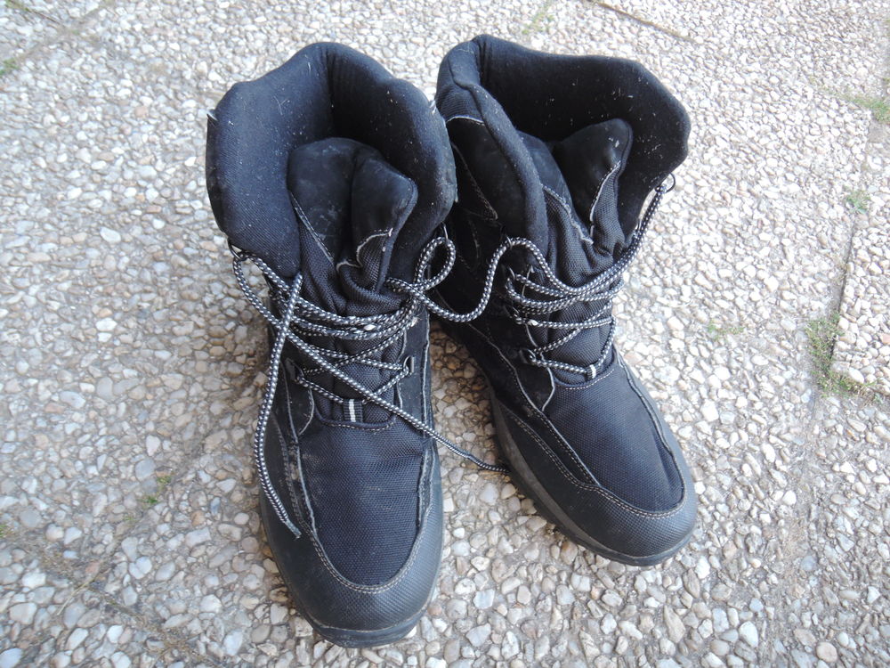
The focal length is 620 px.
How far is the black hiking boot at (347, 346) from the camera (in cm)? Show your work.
Edges: (332, 44), (332, 643)
Real span ≈ 35.2 cm
Apparent span = 643 − 44 = 599 px
Distance = focal length × real span / apparent span = 620 × 35.2 / 599 = 36.4 cm
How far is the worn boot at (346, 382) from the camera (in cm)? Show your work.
Edges: (308, 45), (406, 636)
Real span ≈ 35.3 cm
Apparent span = √((406 − 308)² + (636 − 45)²) = 599 px
Distance = focal length × real span / apparent span = 620 × 35.3 / 599 = 36.5 cm
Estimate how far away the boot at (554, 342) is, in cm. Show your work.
Edges: (580, 56), (587, 549)
Real span ≈ 31.6 cm
Apparent span = √((587 − 580)² + (549 − 56)²) = 493 px
Distance = focal length × real span / apparent span = 620 × 31.6 / 493 = 39.7 cm
